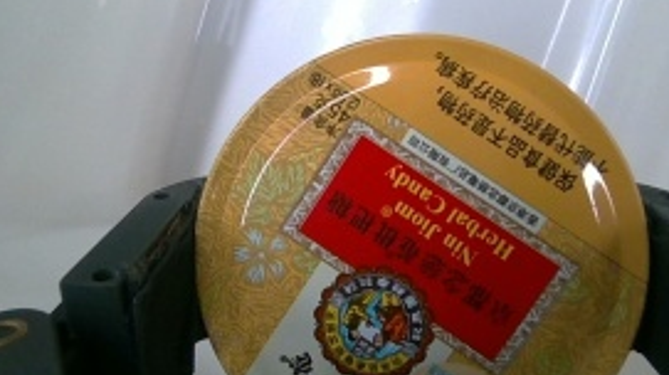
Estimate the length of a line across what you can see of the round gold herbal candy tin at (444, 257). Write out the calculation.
Actual size ≈ 6.5 cm
Edges: (198, 257), (645, 257)
Size in pixels = 645 - 198 = 447 px
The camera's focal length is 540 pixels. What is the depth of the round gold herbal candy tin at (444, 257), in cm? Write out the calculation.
Distance = focal length * actual size / size in pixels = 540 * 6.5 / 447 = 7.9 cm
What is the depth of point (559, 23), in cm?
19.7
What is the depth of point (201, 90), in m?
0.21
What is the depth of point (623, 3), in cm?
19.4
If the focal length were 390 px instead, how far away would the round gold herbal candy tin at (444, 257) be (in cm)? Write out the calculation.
Distance = focal length * actual size / size in pixels = 390 * 6.5 / 447 = 5.7 cm
